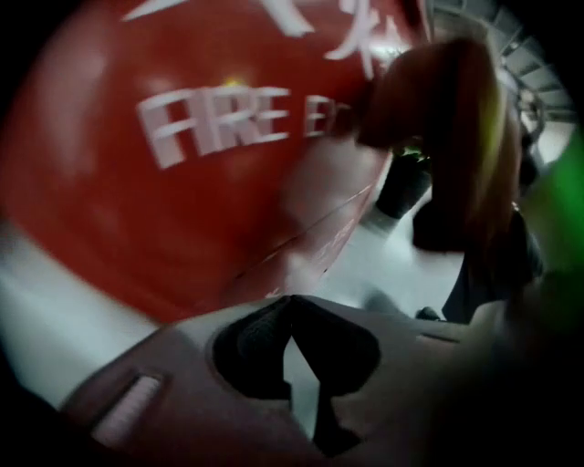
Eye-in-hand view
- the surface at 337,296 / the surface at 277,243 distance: 41.5cm.
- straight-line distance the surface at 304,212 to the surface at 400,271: 62.7cm.
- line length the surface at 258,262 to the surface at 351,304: 44.2cm.
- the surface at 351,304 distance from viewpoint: 40.8cm.
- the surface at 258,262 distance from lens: 10.1cm.
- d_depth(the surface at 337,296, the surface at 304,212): 31.8cm.
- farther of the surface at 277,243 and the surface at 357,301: The surface at 357,301.
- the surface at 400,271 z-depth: 48.9cm.
